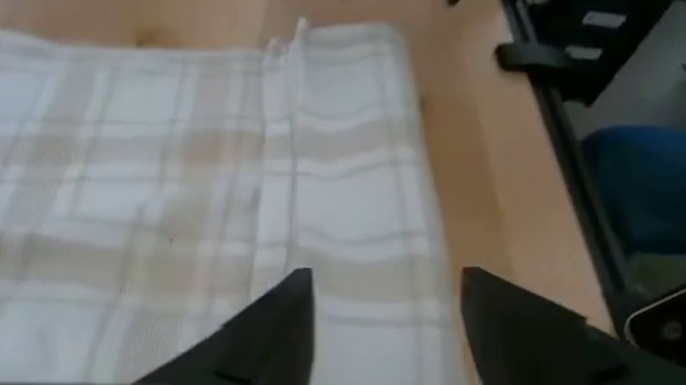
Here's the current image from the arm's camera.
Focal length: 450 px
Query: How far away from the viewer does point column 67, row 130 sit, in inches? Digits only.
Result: 9.1
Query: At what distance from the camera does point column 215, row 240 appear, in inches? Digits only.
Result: 8.0
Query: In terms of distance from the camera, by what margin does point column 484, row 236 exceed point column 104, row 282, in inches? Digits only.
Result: 1.7
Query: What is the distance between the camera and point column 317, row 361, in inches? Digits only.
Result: 6.2
